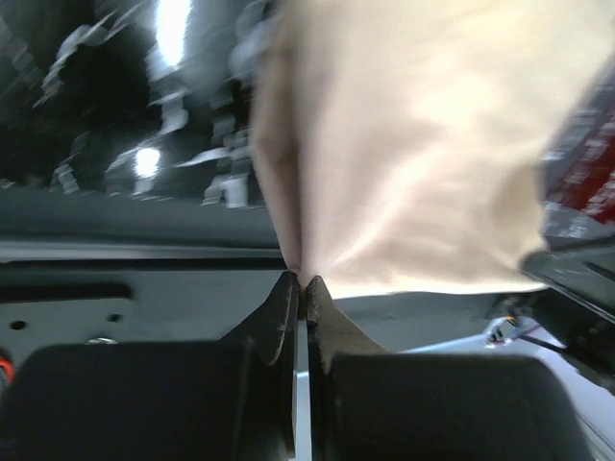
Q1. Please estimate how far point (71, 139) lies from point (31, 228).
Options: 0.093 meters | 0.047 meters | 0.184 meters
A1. 0.047 meters

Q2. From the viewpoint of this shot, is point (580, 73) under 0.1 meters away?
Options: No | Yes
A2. No

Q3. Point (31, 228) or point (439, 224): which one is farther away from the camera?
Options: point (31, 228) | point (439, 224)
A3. point (439, 224)

